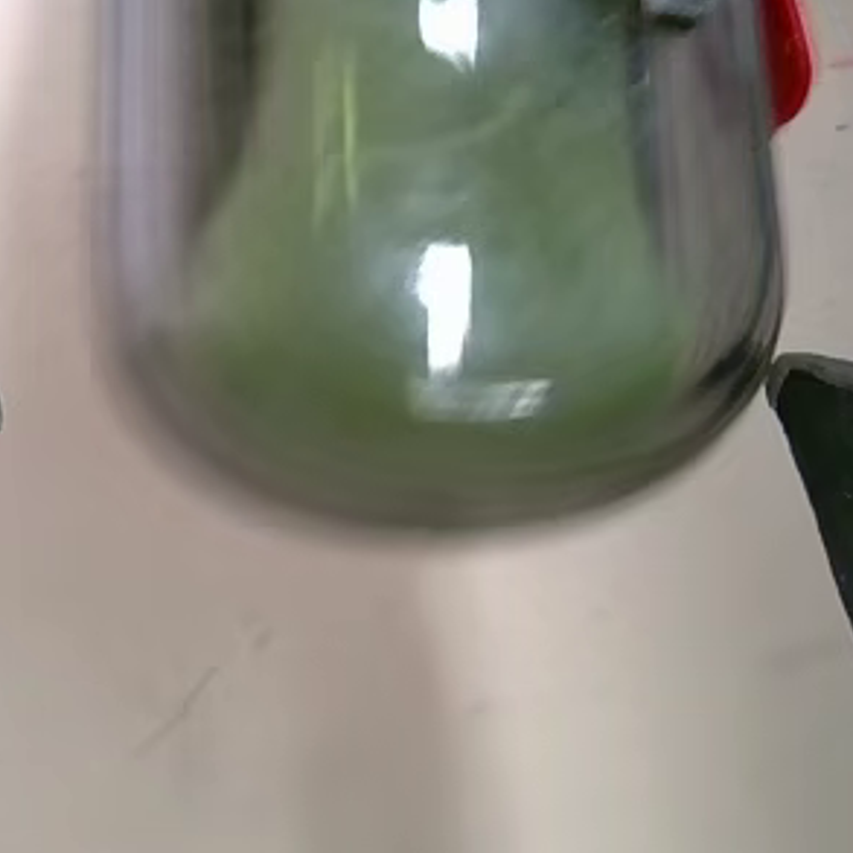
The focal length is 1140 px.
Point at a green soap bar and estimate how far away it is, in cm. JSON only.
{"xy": [435, 301], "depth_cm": 9.0}
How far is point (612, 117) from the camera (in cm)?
9.7
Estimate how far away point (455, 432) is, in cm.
8.9
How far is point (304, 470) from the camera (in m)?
0.091
